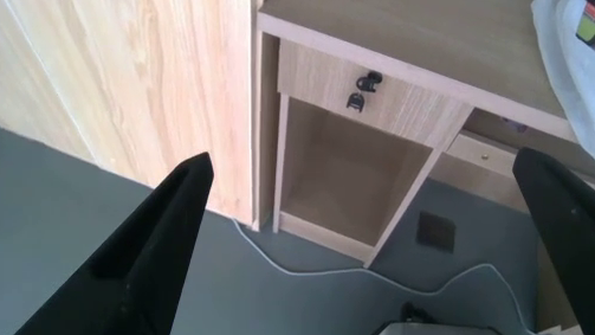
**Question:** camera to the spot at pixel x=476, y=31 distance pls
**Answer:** 54.5 cm

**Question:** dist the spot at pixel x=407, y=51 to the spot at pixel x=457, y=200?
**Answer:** 79.9 cm

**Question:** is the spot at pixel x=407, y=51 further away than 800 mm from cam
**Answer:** No

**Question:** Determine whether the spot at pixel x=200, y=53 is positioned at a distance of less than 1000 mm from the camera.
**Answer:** Yes

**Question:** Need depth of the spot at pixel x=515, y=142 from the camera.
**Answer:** 56.4 cm

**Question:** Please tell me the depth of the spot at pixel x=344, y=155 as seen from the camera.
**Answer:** 108.1 cm

